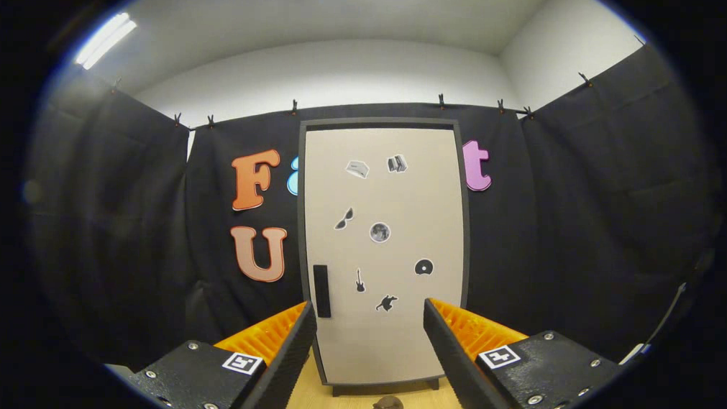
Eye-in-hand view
The point at (197, 84) appears at a camera distance of 1.61m.
The direct distance between the point at (501, 216) and the point at (369, 322) works out to 0.88m.
The front-to-back separation from the point at (501, 216) back to the point at (357, 48) is 0.62m.
Ranking the point at (239, 326) and the point at (369, 322) by depth, the farther comes out as the point at (239, 326).
